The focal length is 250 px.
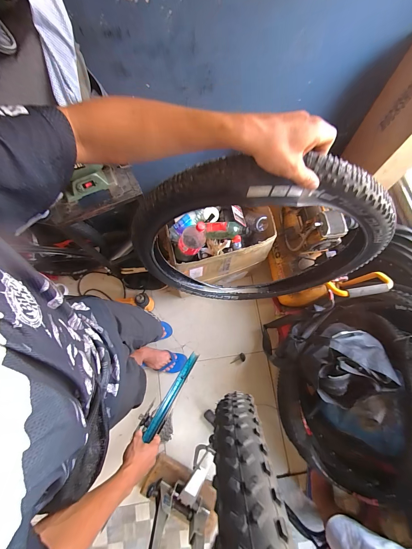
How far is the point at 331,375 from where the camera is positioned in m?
0.880

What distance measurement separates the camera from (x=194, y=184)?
0.406 metres

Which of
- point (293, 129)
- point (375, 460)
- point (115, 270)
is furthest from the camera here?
point (115, 270)

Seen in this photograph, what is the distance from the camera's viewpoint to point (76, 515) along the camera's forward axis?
409 millimetres

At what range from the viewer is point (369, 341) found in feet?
2.956

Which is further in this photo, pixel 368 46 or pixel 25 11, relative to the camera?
pixel 368 46

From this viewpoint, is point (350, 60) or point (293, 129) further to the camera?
point (350, 60)

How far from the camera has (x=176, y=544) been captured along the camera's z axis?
1148 millimetres

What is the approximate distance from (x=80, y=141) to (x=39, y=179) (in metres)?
0.077

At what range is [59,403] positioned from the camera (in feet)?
0.890

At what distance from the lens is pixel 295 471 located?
1.263m

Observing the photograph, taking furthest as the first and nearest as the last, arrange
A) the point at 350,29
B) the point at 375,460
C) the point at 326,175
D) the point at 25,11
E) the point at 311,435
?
the point at 311,435, the point at 375,460, the point at 350,29, the point at 25,11, the point at 326,175

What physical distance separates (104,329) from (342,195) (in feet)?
1.801

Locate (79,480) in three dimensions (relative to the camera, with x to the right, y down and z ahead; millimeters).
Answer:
(-203, 331, 407)

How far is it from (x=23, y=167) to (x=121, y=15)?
1.883 ft

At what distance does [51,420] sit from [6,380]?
30.8 centimetres

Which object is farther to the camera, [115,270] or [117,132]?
[115,270]

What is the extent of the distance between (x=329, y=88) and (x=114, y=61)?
68.8cm

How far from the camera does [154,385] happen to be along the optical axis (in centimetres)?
130.7

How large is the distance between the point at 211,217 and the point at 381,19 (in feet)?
2.433

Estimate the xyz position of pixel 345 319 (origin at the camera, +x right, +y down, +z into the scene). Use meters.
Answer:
(0.596, 0.191, 1.078)

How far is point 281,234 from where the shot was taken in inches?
47.58

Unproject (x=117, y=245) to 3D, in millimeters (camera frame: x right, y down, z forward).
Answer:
(-522, -169, 1487)
